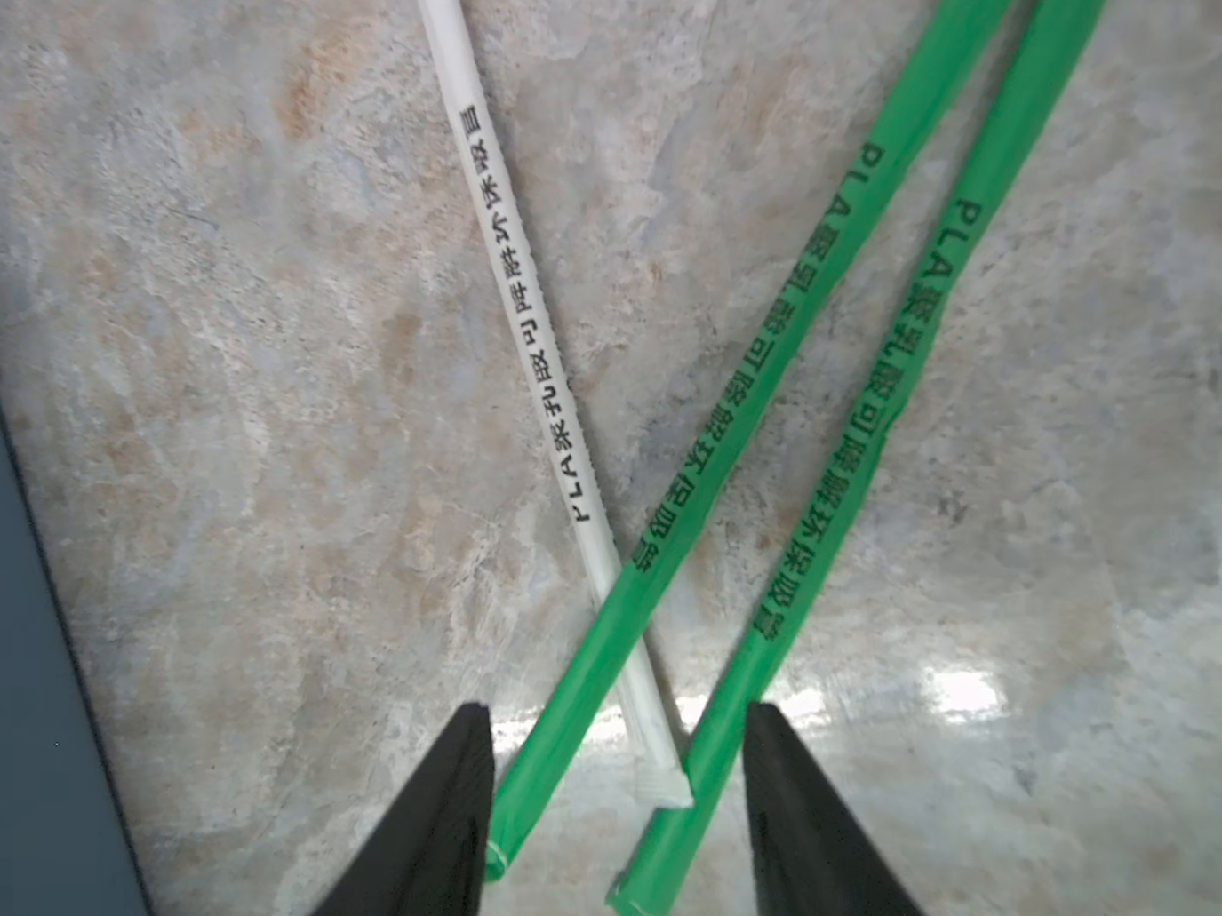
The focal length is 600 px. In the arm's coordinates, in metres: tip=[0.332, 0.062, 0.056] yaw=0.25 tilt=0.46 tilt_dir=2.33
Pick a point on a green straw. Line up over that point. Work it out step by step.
Green straw: pixel (912, 338)
Going straight down, the gripper lands at: (680, 617)
Gap right in the image: about 0.045 m
Gap up in the image: about 0.061 m
Image right, in the arm's axes = (cos(yaw), sin(yaw)) = (cos(0.25), sin(0.25)) = (0.969, 0.247)
Image up, in the arm's axes = (-sin(yaw), cos(yaw)) = (-0.247, 0.969)
Move = gap right * image right + gap up * image up = 0.045 * (0.969, 0.247) + 0.061 * (-0.247, 0.969) = (0.029, 0.070) m
Target = tip + move = (0.332, 0.062) + (0.029, 0.070) = (0.361, 0.132) m
Length of the move = sqrt(0.029^2 + 0.070^2) = 0.076 m
Already lined up (within 0.02 m)? 0.076 >= 0.02, so no
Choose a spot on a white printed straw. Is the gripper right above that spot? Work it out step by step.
White printed straw: pixel (663, 789)
Going straight down, the gripper lands at: (680, 617)
Gap right in the image: about -0.004 m
Gap up in the image: about -0.038 m
Image right, in the arm's axes = (cos(yaw), sin(yaw)) = (cos(0.25), sin(0.25)) = (0.969, 0.247)
Image up, in the arm's axes = (-sin(yaw), cos(yaw)) = (-0.247, 0.969)
Move = gap right * image right + gap up * image up = -0.004 * (0.969, 0.247) + (-0.038) * (-0.247, 0.969) = (0.006, -0.038) m
Target = tip + move = (0.332, 0.062) + (0.006, -0.038) = (0.338, 0.024) m
Length of the move = sqrt(0.006^2 + (-0.038)^2) = 0.038 m
Lined up (within 0.02 m)? 0.038 >= 0.02, so no
